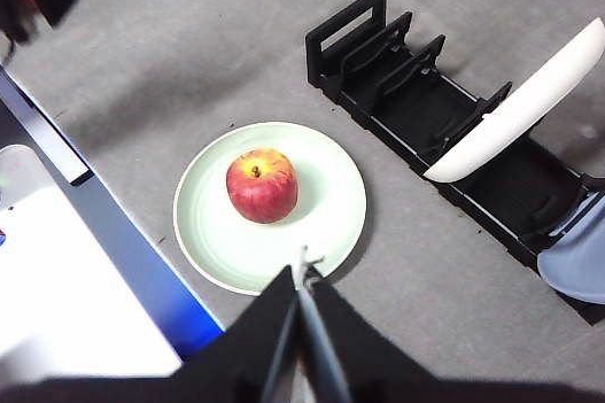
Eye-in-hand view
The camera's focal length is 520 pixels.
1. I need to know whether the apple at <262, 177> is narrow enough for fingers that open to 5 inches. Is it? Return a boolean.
True
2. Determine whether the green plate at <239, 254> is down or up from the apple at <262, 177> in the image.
Down.
